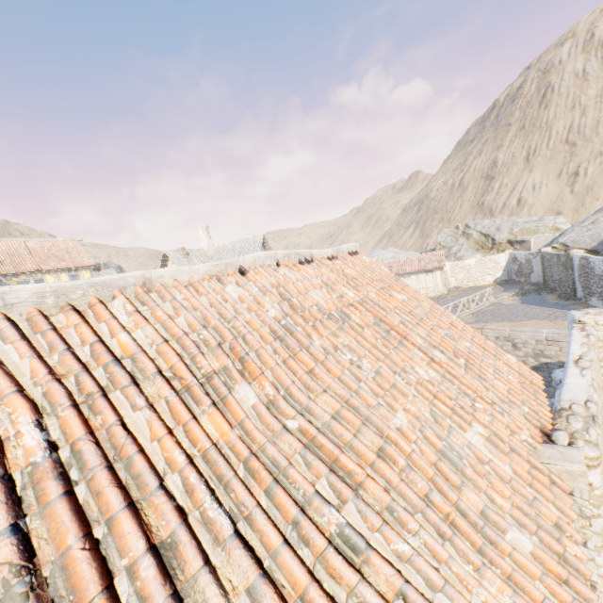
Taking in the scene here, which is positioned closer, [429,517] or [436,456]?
[429,517]

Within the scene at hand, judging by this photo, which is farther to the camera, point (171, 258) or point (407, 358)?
point (171, 258)

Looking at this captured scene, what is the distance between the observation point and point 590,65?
57.9m

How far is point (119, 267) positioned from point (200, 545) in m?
87.9

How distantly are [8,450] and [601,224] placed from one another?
112 ft

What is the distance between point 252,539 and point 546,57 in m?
110

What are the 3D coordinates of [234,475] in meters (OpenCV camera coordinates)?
(-0.40, 1.02, 1.78)

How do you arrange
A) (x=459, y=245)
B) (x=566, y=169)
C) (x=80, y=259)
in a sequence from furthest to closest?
1. (x=566, y=169)
2. (x=459, y=245)
3. (x=80, y=259)

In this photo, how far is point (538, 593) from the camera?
2025 millimetres

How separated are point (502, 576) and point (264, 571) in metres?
1.74

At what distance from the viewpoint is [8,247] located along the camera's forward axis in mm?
24406

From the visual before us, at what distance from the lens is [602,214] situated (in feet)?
84.2

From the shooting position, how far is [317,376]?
111 inches

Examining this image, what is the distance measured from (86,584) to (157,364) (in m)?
1.22

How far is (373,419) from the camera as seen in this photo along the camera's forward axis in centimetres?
267

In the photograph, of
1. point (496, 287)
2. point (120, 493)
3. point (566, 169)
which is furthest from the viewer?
point (566, 169)

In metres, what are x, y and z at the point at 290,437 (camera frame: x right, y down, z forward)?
(-0.08, 0.96, 2.13)

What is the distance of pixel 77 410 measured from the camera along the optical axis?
169 centimetres

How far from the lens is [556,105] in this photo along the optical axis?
58375 mm

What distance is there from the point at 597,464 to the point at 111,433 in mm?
4995

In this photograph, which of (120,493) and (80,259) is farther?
(80,259)

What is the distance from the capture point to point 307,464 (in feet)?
6.77

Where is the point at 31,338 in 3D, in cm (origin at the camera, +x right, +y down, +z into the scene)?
(-175, 24, 195)
